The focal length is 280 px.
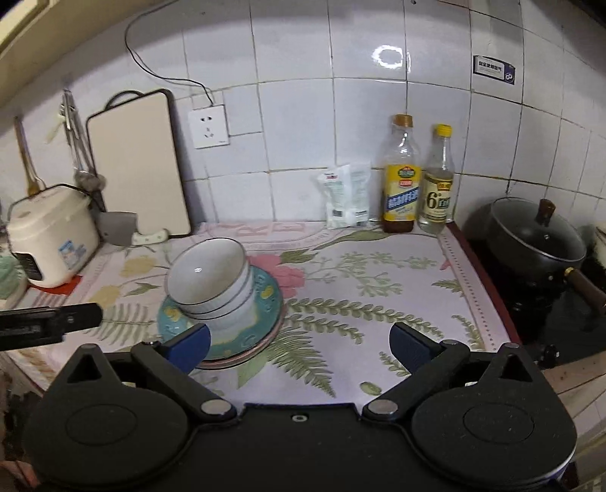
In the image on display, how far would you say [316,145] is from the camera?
56.5 cm

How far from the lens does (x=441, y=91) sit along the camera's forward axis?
452mm

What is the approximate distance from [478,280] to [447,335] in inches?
6.55

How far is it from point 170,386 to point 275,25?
0.597 meters

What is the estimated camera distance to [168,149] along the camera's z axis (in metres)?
0.548

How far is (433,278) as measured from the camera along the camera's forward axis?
0.486 m

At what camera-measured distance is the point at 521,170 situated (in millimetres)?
522

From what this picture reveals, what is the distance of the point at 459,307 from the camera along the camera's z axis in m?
0.422

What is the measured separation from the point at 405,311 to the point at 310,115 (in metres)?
0.418

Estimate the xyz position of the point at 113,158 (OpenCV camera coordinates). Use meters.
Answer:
(-0.466, -0.261, 0.562)

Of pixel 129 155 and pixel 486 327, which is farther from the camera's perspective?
pixel 129 155

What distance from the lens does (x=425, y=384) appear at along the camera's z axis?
0.065 metres

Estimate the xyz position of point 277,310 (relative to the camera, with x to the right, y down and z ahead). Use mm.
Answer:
(-30, 68, 394)

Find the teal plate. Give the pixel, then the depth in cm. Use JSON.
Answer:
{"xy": [264, 298], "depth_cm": 44.1}

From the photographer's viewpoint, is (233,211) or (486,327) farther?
(233,211)

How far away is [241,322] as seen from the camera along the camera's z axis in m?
0.387

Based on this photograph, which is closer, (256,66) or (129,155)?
(256,66)

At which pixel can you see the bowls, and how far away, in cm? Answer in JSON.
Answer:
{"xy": [208, 276], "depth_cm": 39.3}

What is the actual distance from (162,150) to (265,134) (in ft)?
0.784
